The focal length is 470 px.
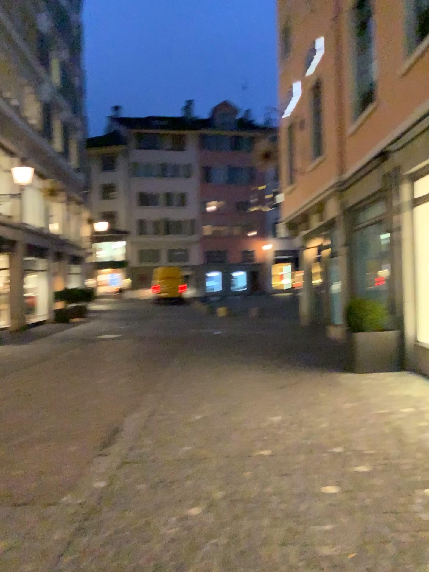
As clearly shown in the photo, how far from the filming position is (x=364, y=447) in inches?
147

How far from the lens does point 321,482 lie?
3.08 m

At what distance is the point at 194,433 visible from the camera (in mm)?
4227

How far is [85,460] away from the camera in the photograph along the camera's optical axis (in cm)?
372

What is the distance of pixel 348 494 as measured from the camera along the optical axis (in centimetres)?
292

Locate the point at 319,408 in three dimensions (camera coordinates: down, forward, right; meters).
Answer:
(1.31, 4.79, 1.07)

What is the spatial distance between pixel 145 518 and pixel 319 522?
100 centimetres

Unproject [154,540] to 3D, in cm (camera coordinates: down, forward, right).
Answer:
(140, 255, -32)

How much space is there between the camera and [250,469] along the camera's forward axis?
335cm

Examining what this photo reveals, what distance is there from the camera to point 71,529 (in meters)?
2.68

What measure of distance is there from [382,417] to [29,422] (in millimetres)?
3409

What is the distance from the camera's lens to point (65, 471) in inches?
138

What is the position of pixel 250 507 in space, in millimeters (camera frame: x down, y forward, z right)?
(1348, 2807, 217)

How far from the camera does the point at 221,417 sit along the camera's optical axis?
4625 millimetres
